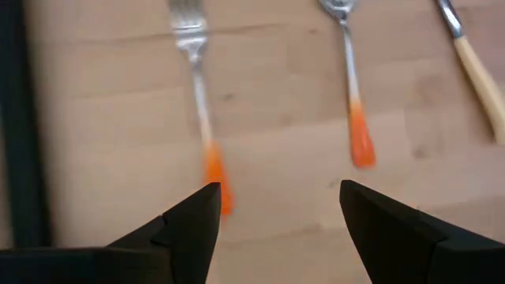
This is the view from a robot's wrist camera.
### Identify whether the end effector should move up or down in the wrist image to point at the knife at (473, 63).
up

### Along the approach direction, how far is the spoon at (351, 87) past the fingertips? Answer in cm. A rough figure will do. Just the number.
14

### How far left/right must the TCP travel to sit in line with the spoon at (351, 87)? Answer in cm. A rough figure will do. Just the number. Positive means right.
8

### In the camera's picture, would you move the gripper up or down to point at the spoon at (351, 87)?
up

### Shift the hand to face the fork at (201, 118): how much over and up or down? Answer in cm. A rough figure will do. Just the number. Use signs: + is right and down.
[-6, 0]

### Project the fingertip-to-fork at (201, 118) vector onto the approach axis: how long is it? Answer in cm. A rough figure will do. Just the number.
12

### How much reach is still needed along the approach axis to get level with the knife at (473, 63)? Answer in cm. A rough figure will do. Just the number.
18

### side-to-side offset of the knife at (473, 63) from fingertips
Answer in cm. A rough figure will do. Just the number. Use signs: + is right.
21

